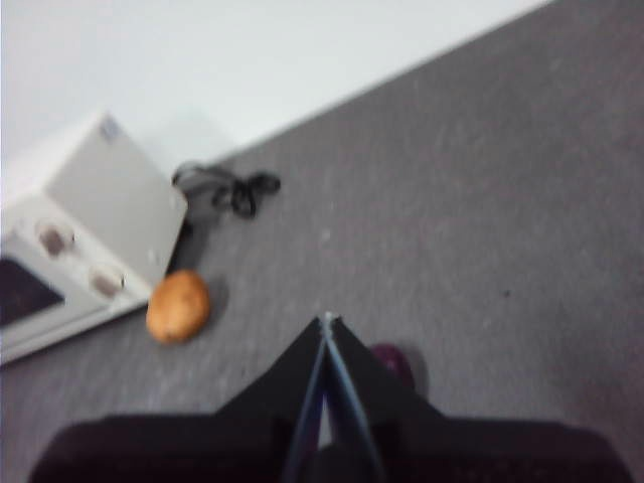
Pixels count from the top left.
the potato at <179, 307> range from camera: 47 cm.
width (the potato at <179, 307>): 6 cm.
true distance the potato at <179, 307> to the oven at <82, 231>: 13 cm.
